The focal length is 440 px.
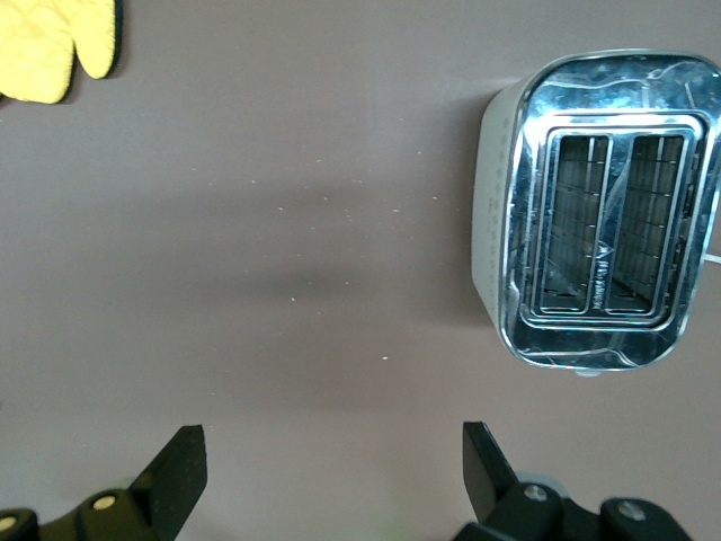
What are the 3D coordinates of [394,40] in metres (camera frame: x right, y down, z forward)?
(0.034, -0.253, 0.472)

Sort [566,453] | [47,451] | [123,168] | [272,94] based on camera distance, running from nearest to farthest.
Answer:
[272,94] → [123,168] → [566,453] → [47,451]

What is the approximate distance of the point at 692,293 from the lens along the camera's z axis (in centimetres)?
34.2

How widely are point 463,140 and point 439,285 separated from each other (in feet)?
0.573

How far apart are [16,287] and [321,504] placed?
53.7cm

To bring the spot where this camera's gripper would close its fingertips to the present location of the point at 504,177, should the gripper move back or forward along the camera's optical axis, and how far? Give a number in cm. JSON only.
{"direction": "forward", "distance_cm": 17.9}

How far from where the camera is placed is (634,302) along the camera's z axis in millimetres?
364

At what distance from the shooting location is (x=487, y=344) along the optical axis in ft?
1.835

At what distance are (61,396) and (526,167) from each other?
0.708 m

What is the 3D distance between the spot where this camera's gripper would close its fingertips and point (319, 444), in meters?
0.502

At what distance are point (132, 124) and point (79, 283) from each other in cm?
23.1

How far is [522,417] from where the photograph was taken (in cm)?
58.3

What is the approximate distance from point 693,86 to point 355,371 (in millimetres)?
457

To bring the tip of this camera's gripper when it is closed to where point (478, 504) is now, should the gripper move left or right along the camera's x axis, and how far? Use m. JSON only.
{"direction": "right", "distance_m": 0.045}

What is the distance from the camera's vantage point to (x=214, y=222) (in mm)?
547

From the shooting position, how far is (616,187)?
0.322m

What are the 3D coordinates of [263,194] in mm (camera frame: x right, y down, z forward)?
(-122, -95, 532)

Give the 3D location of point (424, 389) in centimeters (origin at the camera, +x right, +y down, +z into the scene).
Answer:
(8.2, 15.7, 58.6)

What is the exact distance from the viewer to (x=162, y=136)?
52.4 cm

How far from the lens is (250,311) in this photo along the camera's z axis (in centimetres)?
57.7

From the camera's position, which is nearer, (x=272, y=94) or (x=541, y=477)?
(x=272, y=94)

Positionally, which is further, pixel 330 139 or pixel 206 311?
pixel 206 311

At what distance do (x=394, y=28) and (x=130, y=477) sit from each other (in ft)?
2.420

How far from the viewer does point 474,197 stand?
0.480 meters

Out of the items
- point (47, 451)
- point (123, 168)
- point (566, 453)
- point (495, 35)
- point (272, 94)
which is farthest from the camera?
point (47, 451)

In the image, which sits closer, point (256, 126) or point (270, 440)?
point (256, 126)

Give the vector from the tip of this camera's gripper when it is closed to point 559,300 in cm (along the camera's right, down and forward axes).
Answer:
(17.4, -3.6, 19.7)
